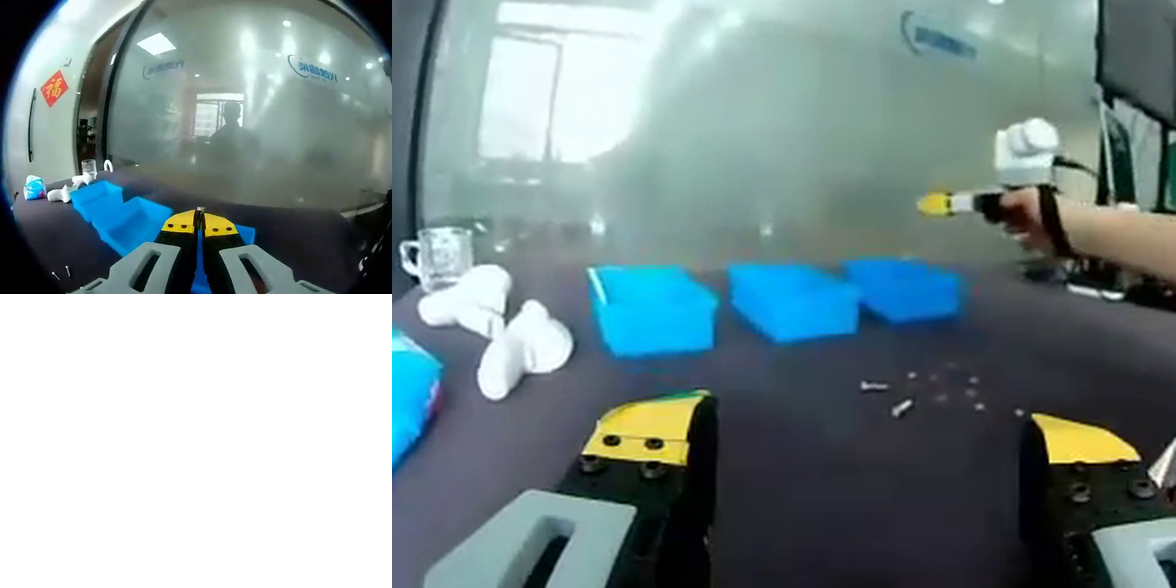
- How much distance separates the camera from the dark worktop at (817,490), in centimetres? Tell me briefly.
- Approximately 26.6 centimetres.
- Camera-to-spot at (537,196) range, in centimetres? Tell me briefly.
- I'd estimate 66.8 centimetres.
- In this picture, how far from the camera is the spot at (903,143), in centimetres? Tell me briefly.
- Depth: 92.1 centimetres.
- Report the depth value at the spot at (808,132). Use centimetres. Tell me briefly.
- It's roughly 82.9 centimetres from the lens.
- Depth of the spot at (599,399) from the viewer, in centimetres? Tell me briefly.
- Roughly 34.9 centimetres from the viewpoint.
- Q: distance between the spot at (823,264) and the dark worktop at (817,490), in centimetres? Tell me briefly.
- Approximately 68.7 centimetres.
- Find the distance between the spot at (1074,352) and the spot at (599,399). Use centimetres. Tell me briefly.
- 51.0 centimetres or so.
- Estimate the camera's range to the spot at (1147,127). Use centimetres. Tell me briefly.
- The camera is 106.8 centimetres from the spot at (1147,127).
